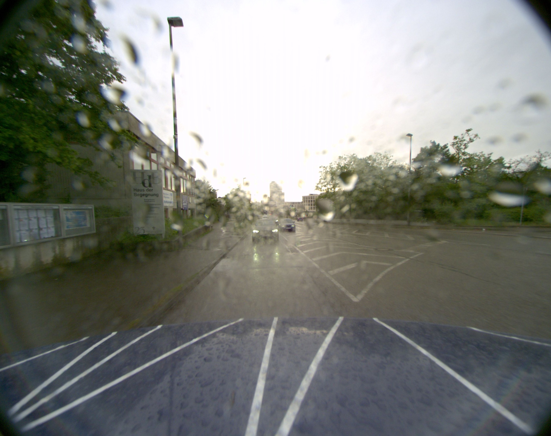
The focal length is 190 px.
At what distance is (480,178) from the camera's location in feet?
76.6

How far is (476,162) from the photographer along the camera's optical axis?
70.8 feet

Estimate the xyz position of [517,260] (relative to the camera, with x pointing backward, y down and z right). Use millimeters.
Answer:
(-6211, 1285, 7727)

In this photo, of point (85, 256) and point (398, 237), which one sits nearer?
point (85, 256)

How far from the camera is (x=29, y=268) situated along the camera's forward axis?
518 centimetres

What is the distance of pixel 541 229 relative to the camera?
14.4 meters

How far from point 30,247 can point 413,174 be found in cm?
3212

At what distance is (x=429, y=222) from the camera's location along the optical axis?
2006 cm

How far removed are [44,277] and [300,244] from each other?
9982 millimetres

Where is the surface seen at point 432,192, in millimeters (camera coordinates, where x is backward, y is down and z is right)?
(-21223, -3036, 17126)

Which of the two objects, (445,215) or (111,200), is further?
(445,215)

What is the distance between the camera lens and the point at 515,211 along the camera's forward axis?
54.6 ft

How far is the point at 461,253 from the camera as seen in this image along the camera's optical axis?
7604 millimetres

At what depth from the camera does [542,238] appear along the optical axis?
9.95 metres

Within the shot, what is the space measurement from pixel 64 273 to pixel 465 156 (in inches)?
1401

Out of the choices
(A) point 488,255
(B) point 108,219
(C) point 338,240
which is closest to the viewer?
(A) point 488,255

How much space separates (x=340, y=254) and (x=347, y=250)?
116 centimetres

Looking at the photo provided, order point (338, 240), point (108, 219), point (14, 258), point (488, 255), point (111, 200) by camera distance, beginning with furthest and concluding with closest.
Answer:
1. point (338, 240)
2. point (111, 200)
3. point (108, 219)
4. point (488, 255)
5. point (14, 258)

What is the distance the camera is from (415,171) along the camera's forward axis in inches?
991

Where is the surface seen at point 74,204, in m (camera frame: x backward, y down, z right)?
(-9.64, -0.80, -10.09)

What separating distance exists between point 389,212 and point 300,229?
15.5m

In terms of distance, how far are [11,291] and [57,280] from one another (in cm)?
76
